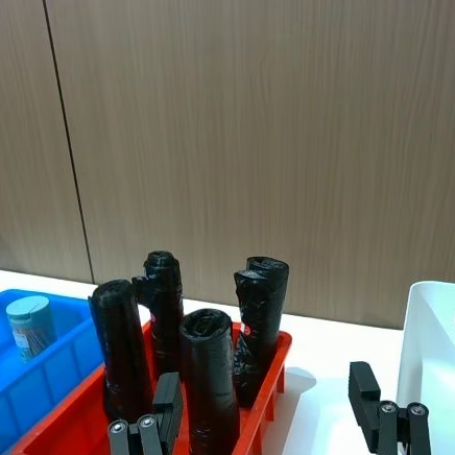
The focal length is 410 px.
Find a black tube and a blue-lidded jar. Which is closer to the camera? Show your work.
Black tube: at (126, 393), depth ≈ 39.3 cm
Blue-lidded jar: at (29, 313), depth ≈ 49.6 cm
Depths: 39.3 < 49.6
Closer to the camera: black tube
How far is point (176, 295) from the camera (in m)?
0.46
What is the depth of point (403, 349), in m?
0.39
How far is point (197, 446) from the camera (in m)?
0.35
